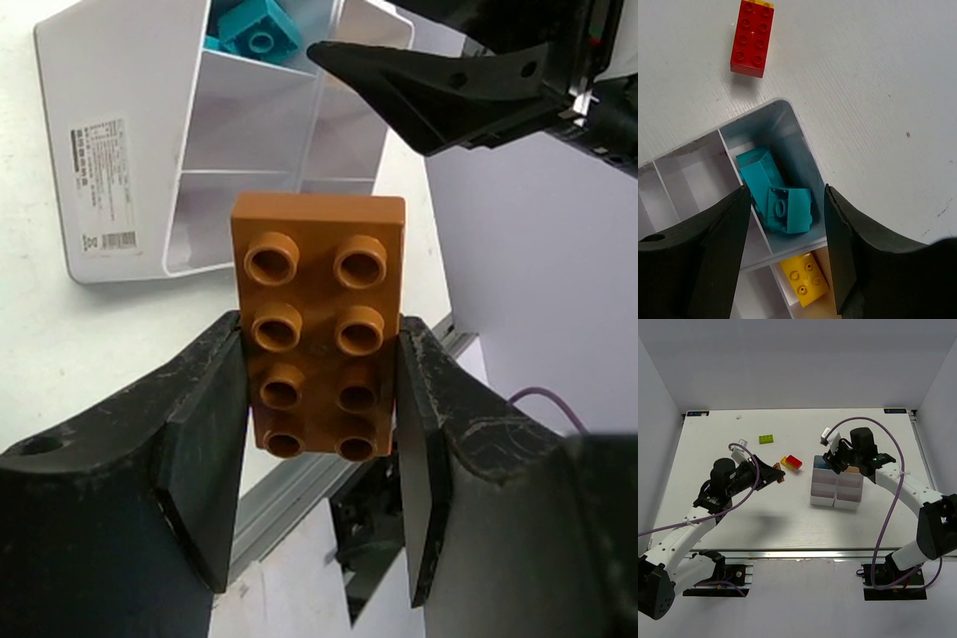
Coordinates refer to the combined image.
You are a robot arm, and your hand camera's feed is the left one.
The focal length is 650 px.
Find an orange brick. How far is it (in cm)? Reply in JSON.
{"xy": [319, 325], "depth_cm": 12.7}
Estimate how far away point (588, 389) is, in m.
0.805
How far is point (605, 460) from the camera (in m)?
0.037
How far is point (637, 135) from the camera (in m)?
0.295
